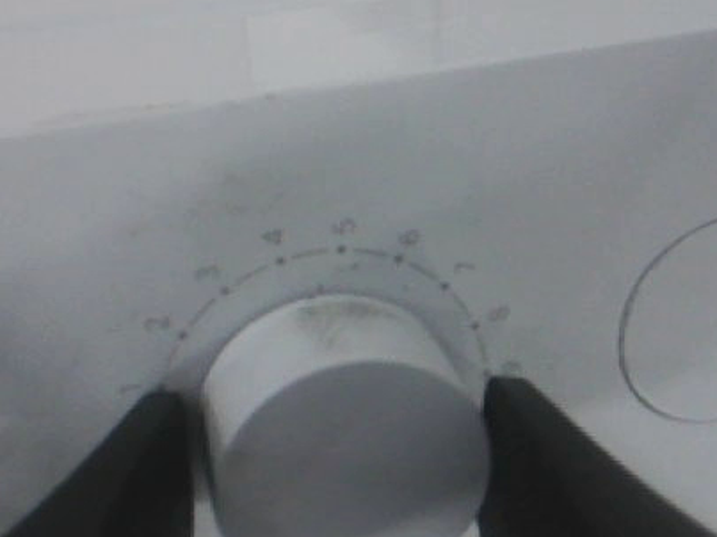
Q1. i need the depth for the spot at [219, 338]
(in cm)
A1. It's about 11.8 cm away.

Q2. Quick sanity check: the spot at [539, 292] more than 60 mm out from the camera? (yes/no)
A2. yes

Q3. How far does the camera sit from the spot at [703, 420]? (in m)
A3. Maybe 0.146 m.

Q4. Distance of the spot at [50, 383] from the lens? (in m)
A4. I'd estimate 0.117 m.

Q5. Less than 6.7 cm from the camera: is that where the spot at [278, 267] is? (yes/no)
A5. no

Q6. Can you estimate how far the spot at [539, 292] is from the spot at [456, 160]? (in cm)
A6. That's roughly 2.4 cm.

